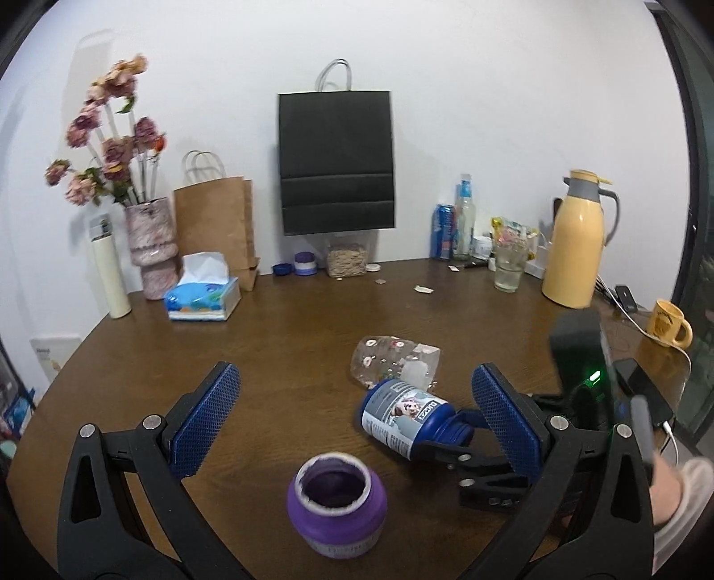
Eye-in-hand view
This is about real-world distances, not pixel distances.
Distance (the spot at pixel [575, 325], the spot at pixel [239, 258]) - 622 mm
the flower vase at [150, 248] range from camera - 505 mm
the yellow jug at [578, 241] distance to camera - 445 mm
estimated depth of the spot at pixel [263, 158] - 610 mm
foreground pick, the spot at pixel [232, 395] vs the spot at pixel [557, 287] - the spot at pixel [232, 395]
the spot at pixel [335, 294] distance from viewpoint - 591 mm
the spot at pixel [458, 362] range from camera - 368 mm
the spot at pixel [239, 258] range from camera - 593 mm
